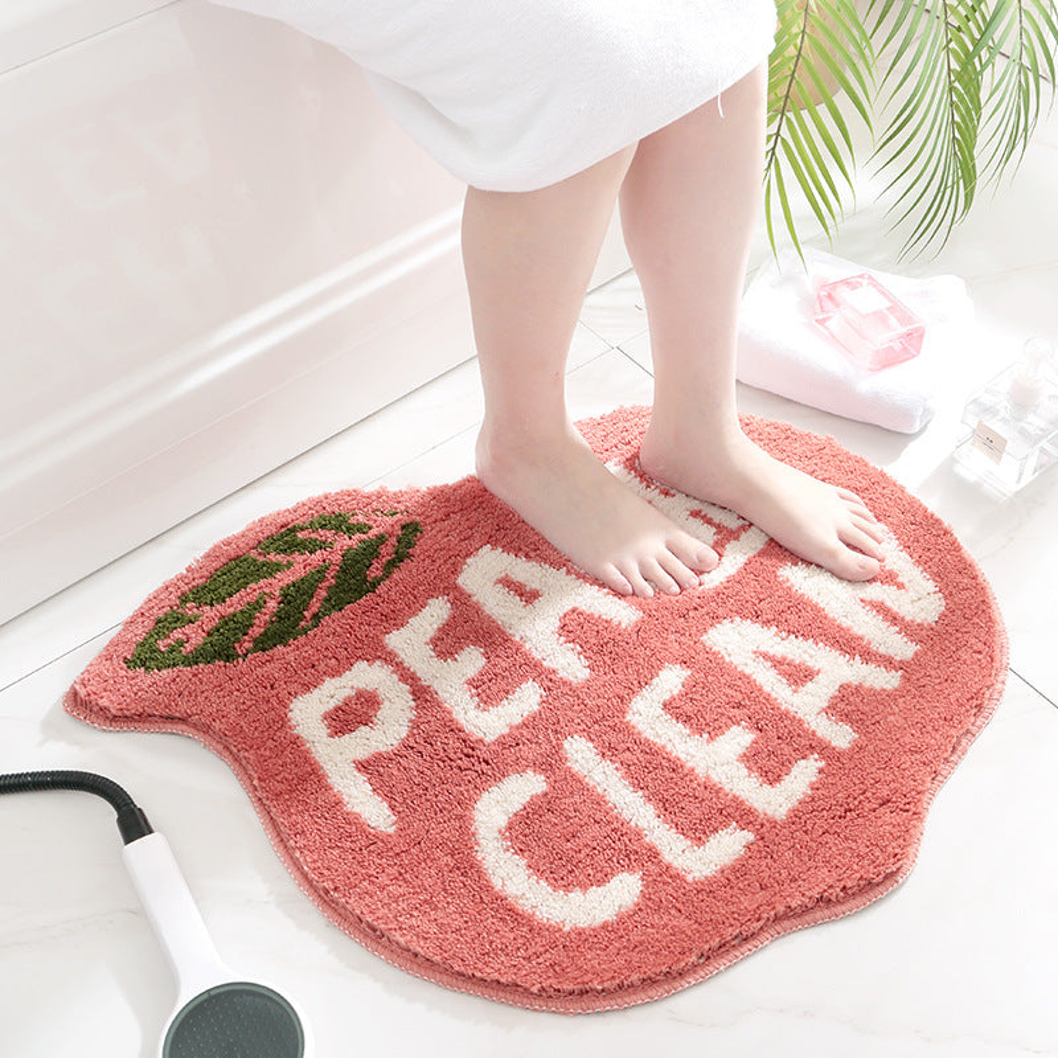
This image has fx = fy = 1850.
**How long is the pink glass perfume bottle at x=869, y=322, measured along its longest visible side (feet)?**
0.3ft

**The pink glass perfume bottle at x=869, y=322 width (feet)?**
0.2ft

